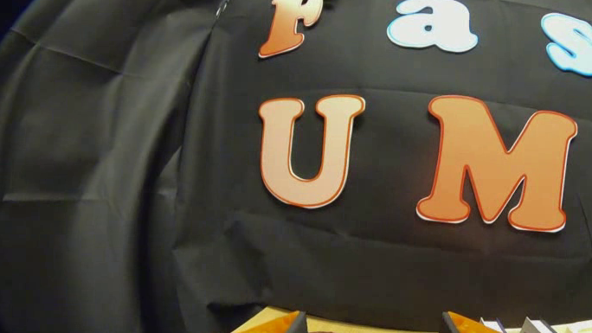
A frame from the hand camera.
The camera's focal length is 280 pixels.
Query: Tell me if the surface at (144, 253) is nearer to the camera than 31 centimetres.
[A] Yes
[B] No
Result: B
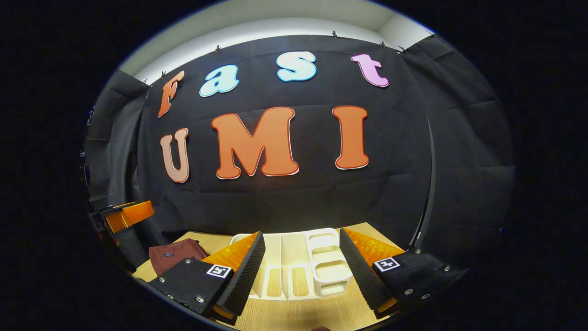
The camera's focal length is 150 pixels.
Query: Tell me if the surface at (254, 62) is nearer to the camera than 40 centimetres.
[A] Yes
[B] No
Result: B
